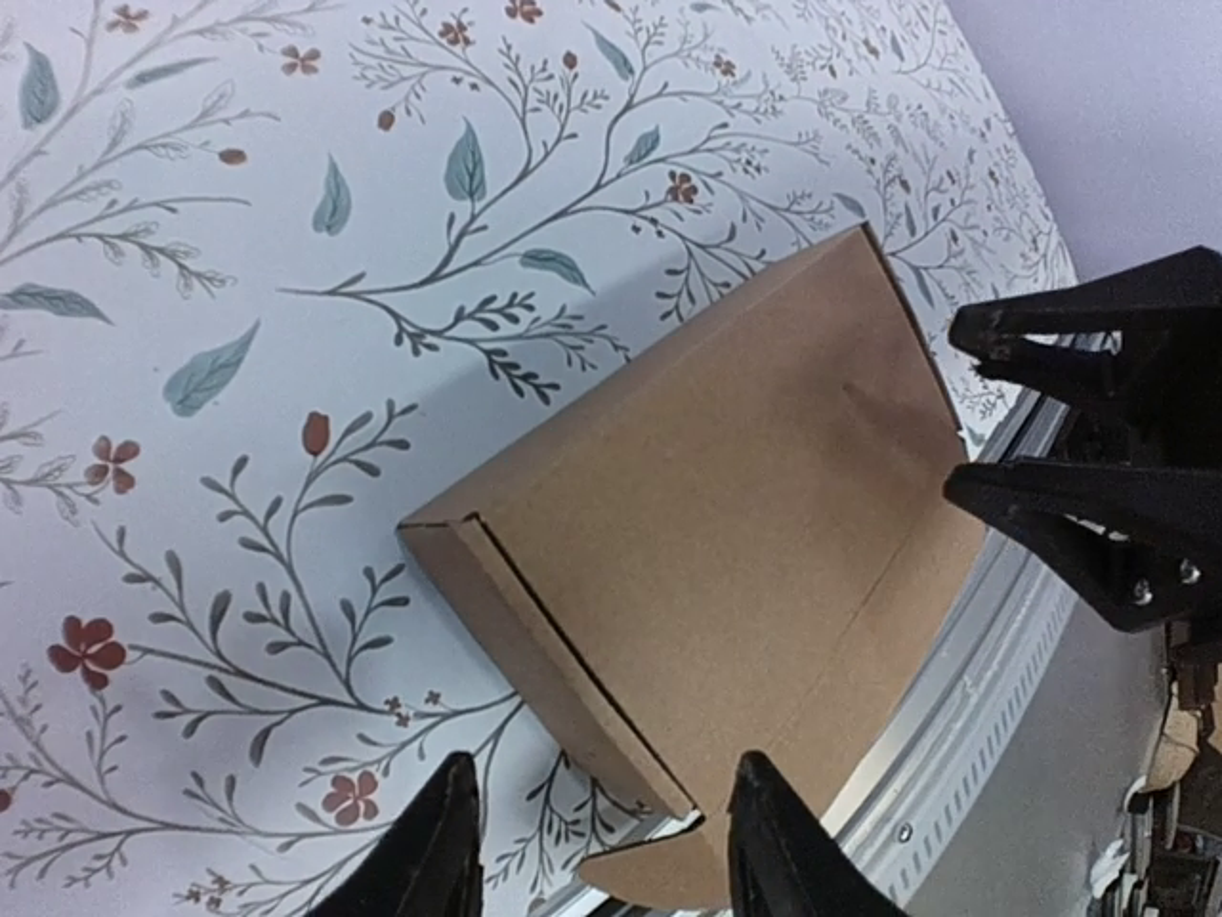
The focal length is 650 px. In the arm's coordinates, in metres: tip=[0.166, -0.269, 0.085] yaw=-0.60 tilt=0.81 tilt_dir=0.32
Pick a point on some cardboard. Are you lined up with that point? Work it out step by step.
Cardboard: pixel (711, 568)
Going straight down, the gripper lands at: (439, 691)
Gap right in the image ~ 0.048 m
Gap up in the image ~ 0.034 m
Image right, in the arm's axes = (cos(yaw), sin(yaw)) = (cos(-0.60), sin(-0.60)) = (0.825, -0.565)
Image up, in the arm's axes = (-sin(yaw), cos(yaw)) = (0.565, 0.825)
Move = gap right * image right + gap up * image up = 0.048 * (0.825, -0.565) + 0.034 * (0.565, 0.825) = (0.059, 0.001) m
Goal = tip + move = (0.166, -0.269) + (0.059, 0.001) = (0.225, -0.268) m
Length of the move = sqrt(0.059**2 + 0.001**2) = 0.059 m
Lined up (within 0.02 m)? 0.059 >= 0.02, so no
